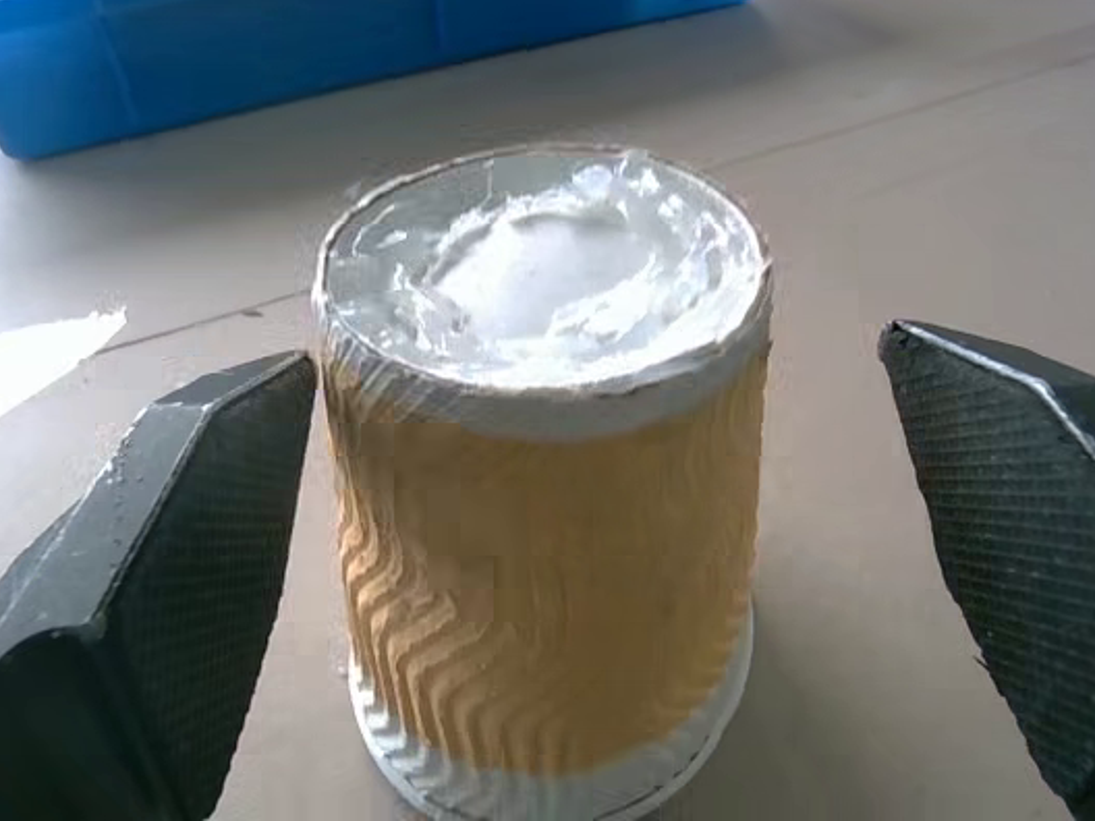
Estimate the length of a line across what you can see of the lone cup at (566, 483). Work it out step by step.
Real size ≈ 5.5 cm
Edge pixels: (334, 483), (760, 483)
Size in pixels = 760 - 334 = 426 px
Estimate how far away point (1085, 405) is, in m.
0.07
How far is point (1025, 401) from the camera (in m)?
0.07
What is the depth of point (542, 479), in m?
0.09
